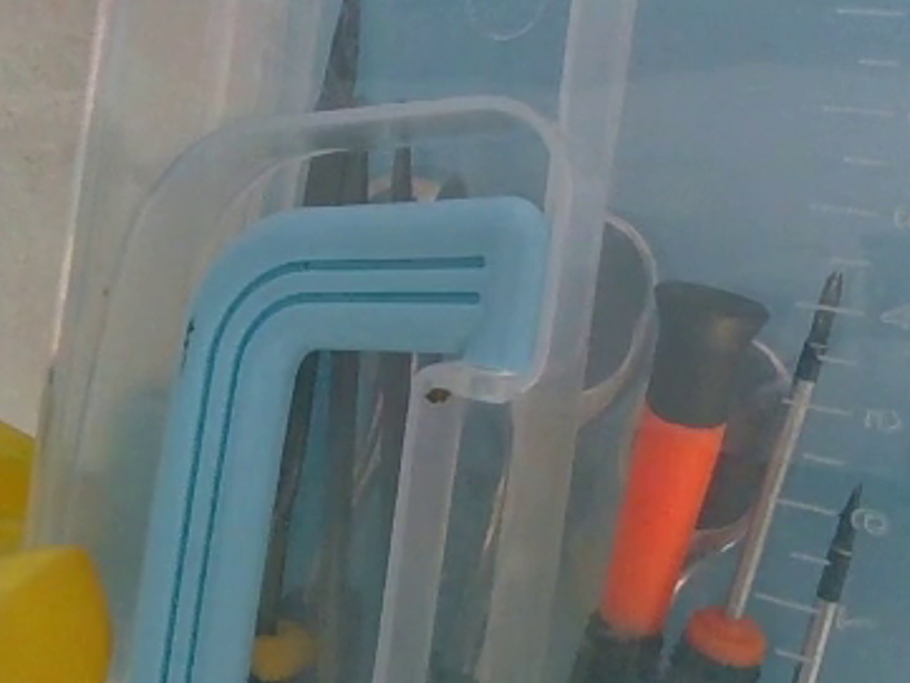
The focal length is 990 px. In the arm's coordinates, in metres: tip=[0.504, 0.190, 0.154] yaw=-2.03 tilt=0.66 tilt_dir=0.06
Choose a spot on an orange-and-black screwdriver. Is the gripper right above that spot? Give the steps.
Orange-and-black screwdriver: at (669, 497)
Where the gripper would land: (693, 514)
Offset right in the image ≈ -0.004 m
Offset up in the image ≈ 0.003 m
Image right, in the arm's axes = (cos(yaw), sin(yaw)) = (cos(-2.03), sin(-2.03)) = (-0.443, -0.896)
Image up, in the arm's axes = (-sin(yaw), cos(yaw)) = (0.896, -0.443)
Move = offset right · image right + offset up · image up = -0.004 · (-0.443, -0.896) + 0.003 · (0.896, -0.443) = (0.004, 0.002) m
New position = tip + move = (0.504, 0.190) + (0.004, 0.002) = (0.508, 0.192) m
Distance to move = √(0.004² + 0.002²) = 0.004 m
Lined up (within 0.02 m)? 0.004 < 0.02, so yes
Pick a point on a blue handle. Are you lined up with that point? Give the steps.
Blue handle: at (356, 278)
Where the gripper would land: (693, 514)
Offset right in the image ≈ -0.035 m
Offset up in the image ≈ 0.033 m
Image right, in the arm's axes = (cos(yaw), sin(yaw)) = (cos(-2.03), sin(-2.03)) = (-0.443, -0.896)
Image up, in the arm's axes = (-sin(yaw), cos(yaw)) = (0.896, -0.443)
Move = offset right · image right + offset up · image up = -0.035 · (-0.443, -0.896) + 0.033 · (0.896, -0.443) = (0.045, 0.017) m
New position = tip + move = (0.504, 0.190) + (0.045, 0.017) = (0.549, 0.207) m
Distance to move = √(0.045² + 0.017²) = 0.048 m
Lined up (within 0.02 m)? 0.048 ≥ 0.02, so no
